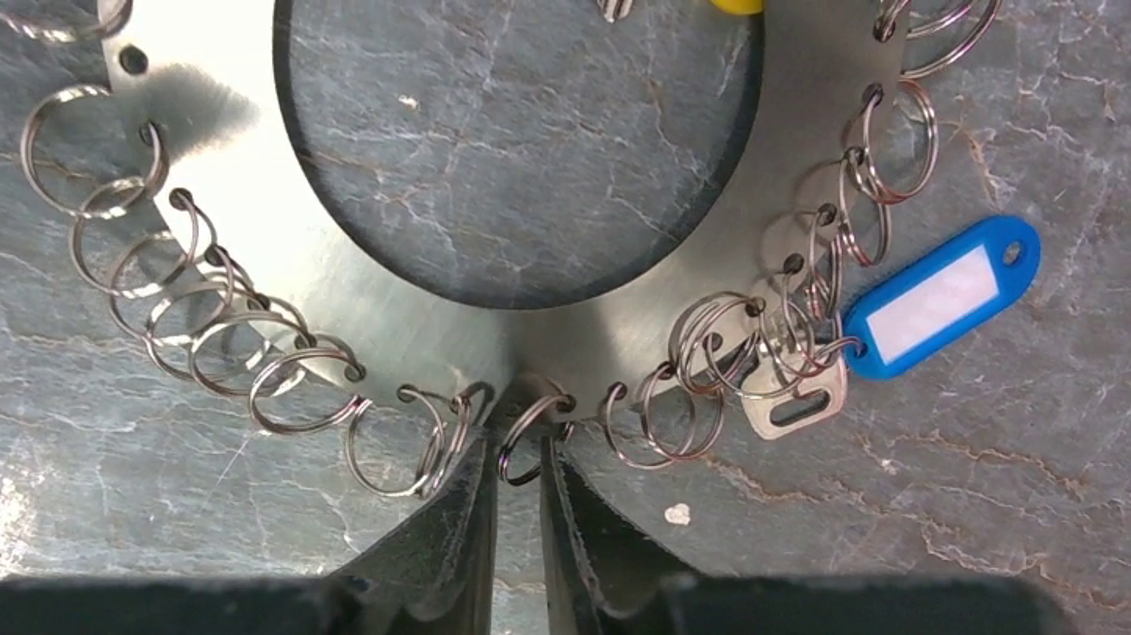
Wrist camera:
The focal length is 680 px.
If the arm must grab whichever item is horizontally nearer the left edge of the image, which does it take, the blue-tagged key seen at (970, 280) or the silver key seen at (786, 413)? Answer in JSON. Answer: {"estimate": "the silver key"}
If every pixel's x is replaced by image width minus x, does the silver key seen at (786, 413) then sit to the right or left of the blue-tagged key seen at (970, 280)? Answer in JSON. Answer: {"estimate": "right"}
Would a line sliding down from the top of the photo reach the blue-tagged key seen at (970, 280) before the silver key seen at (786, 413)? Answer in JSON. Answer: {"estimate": "yes"}
